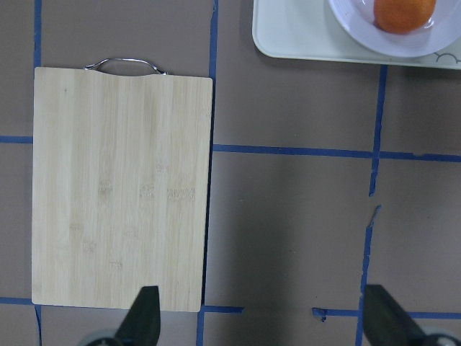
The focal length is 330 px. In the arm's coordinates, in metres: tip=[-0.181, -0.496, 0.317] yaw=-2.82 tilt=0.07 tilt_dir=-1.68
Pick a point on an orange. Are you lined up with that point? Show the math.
Orange: pixel (403, 13)
Spot straight below the gripper: (236, 204)
Error right in the picture ≈ 0.209 m
Error up in the picture ≈ 0.242 m
Picture right, in the arm's axes = (cos(yaw), sin(yaw)) = (cos(-2.82), sin(-2.82)) = (-0.949, -0.316)
Picture up, in the arm's axes = (-sin(yaw), cos(yaw)) = (0.316, -0.949)
Move = error right * picture right + error up * picture up = 0.209 * (-0.949, -0.316) + 0.242 * (0.316, -0.949) = (-0.122, -0.296) m
Goal = tip + move = (-0.181, -0.496) + (-0.122, -0.296) = (-0.303, -0.792) m
Distance to move = sqrt((-0.122)^2 + (-0.296)^2) = 0.320 m
Lined up (within 0.02 m)? 0.320 >= 0.02, so no
